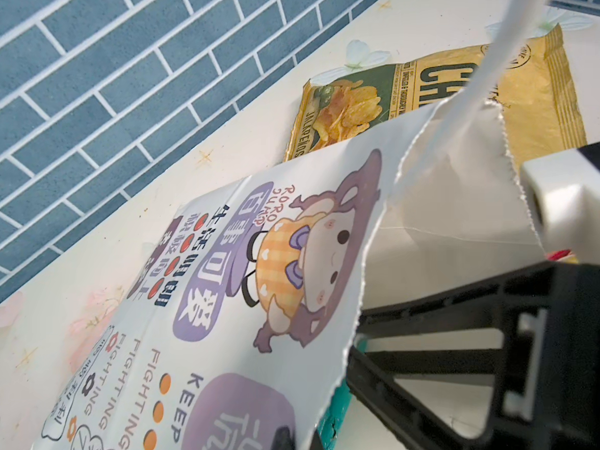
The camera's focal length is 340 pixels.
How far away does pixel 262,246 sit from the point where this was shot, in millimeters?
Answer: 150 millimeters
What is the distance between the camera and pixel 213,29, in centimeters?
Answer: 47.7 centimeters
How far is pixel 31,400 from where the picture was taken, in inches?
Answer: 14.6 inches
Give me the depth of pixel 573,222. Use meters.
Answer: 0.123 meters
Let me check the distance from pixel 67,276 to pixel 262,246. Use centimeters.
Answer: 43.3 centimeters
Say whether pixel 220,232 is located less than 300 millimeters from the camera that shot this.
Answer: yes
